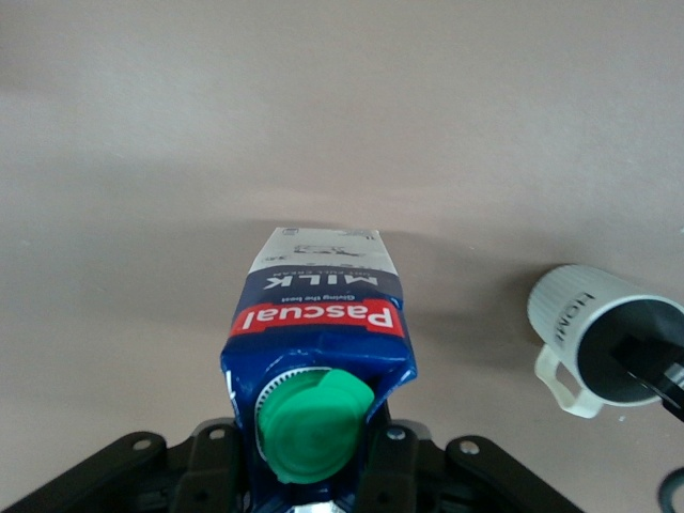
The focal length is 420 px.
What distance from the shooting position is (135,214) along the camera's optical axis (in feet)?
1.240

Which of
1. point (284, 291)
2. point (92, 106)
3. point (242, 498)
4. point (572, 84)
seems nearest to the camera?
point (242, 498)

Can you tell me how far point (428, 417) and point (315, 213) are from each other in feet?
0.742

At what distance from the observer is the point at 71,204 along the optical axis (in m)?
0.380

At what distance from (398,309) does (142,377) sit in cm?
36.7

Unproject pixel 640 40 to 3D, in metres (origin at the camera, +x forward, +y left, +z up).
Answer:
(0.318, -0.228, 0.171)

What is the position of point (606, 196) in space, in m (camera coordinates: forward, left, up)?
(0.346, -0.220, 0.055)

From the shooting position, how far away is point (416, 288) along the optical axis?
37.5 cm

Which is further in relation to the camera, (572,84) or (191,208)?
(191,208)

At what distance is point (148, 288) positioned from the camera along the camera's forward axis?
394 mm

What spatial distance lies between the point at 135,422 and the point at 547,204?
0.455 metres

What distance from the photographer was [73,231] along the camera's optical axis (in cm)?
38.6

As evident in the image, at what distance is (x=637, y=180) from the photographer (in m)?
0.341

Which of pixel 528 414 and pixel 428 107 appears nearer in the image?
pixel 428 107

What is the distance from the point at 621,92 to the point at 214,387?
446 millimetres

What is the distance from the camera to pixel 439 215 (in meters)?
0.359

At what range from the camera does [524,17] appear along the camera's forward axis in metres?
0.320

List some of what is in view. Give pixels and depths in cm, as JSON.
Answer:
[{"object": "cup", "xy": [588, 315], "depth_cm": 27.8}, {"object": "milk", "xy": [320, 311], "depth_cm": 13.4}]
